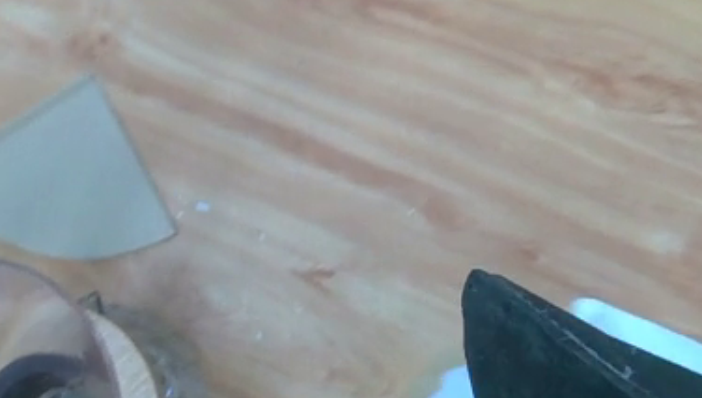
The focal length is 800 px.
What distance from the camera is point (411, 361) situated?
424mm

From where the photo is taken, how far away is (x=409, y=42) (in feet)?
1.530

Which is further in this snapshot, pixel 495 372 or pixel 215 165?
pixel 215 165

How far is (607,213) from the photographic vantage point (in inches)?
17.29

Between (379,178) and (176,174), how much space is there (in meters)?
0.115

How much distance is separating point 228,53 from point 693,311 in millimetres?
282

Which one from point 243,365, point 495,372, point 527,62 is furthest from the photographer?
point 527,62

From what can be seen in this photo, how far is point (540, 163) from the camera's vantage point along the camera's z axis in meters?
0.447

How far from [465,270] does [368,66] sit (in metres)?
0.127

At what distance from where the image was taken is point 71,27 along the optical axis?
478 millimetres

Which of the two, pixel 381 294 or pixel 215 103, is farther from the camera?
pixel 215 103

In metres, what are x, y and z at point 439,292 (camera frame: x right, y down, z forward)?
(0.044, 0.049, 0.432)

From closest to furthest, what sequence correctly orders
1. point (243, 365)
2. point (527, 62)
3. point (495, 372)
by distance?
point (495, 372)
point (243, 365)
point (527, 62)

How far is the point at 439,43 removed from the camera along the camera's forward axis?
465 mm

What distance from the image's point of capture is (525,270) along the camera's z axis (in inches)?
17.07

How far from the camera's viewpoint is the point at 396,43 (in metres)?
0.466

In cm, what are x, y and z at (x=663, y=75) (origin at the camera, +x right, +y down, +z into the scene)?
(16.4, -6.6, 45.6)

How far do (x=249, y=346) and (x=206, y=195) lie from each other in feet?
0.290

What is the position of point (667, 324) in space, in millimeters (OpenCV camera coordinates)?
(154, 62, 424)

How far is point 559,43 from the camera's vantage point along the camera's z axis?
46.2cm

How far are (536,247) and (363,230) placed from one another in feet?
0.294

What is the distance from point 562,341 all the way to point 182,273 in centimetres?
35.1

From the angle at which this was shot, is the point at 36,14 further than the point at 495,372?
Yes
